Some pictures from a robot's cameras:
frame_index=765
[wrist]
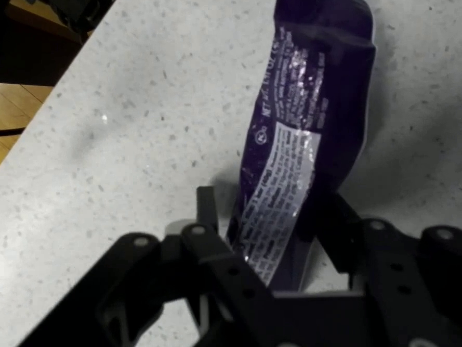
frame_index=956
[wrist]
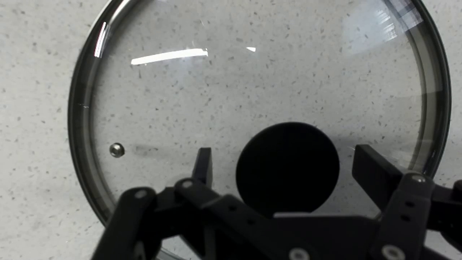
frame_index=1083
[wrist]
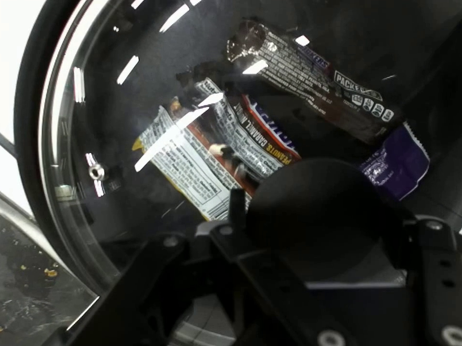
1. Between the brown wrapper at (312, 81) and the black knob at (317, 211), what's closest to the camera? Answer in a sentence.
Between the brown wrapper at (312, 81) and the black knob at (317, 211), the one more in the foreground is the black knob.
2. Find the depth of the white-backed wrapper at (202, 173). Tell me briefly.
The depth of the white-backed wrapper at (202, 173) is 23.5 centimetres.
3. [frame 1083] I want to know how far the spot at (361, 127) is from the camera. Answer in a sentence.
From the lens, the spot at (361, 127) is about 23.3 centimetres away.
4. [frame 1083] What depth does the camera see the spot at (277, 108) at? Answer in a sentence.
Looking through the camera, the spot at (277, 108) is about 24.8 centimetres away.
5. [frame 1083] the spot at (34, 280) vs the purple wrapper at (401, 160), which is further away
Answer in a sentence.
Depth comparison of the spot at (34, 280) and the purple wrapper at (401, 160): the farther is the spot at (34, 280).
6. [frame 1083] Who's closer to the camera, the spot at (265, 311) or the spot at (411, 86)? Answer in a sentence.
The spot at (265, 311) and the spot at (411, 86) differ in depth, and the closer of them is the spot at (265, 311).
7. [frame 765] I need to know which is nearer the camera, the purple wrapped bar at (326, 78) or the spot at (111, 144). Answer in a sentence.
For the purple wrapped bar at (326, 78) versus the spot at (111, 144), closer to the camera is the purple wrapped bar at (326, 78).
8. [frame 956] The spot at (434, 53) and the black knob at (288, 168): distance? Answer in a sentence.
The segment joining the spot at (434, 53) and the black knob at (288, 168) has a length of 15.3 centimetres.
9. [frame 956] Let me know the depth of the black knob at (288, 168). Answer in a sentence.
Seen from the camera, the black knob at (288, 168) lies at a depth of 14.2 centimetres.
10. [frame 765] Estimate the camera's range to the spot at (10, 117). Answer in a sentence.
The z-distance from the camera to the spot at (10, 117) is 104.4 centimetres.
